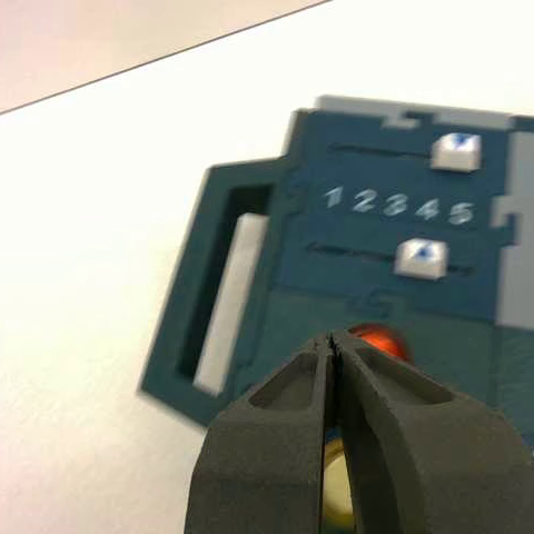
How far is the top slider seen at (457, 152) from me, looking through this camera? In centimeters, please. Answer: 22.3 centimeters
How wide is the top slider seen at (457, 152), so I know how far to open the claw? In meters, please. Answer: 0.023 meters
